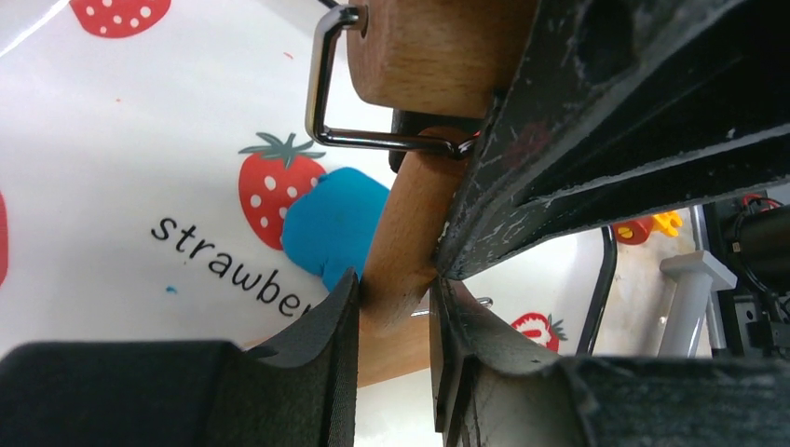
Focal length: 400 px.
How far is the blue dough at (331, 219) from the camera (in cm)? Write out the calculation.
Physical span ≈ 6.2 cm
Opposite edges: (313, 273), (349, 168)
Span in pixels = √((349 - 313)² + (273 - 168)²) = 111 px
Distance from the camera = focal length × physical span / span in pixels = 400 × 6.2 / 111 = 22.3 cm
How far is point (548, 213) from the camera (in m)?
0.095
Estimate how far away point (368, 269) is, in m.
0.126
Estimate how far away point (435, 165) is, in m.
0.091
